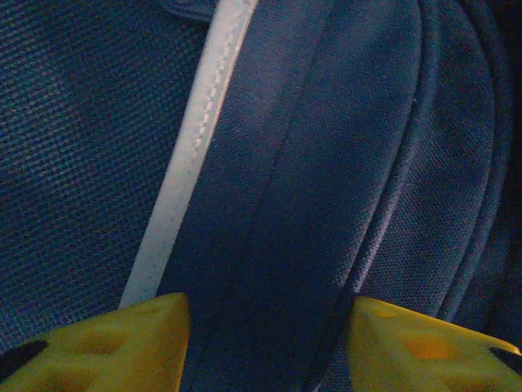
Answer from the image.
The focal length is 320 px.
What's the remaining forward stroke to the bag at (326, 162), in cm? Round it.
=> Approx. 2 cm.
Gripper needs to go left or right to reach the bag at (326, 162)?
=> I'm going with right.
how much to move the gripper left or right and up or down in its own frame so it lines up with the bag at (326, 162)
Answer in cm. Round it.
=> Go 2 cm right and 4 cm up.
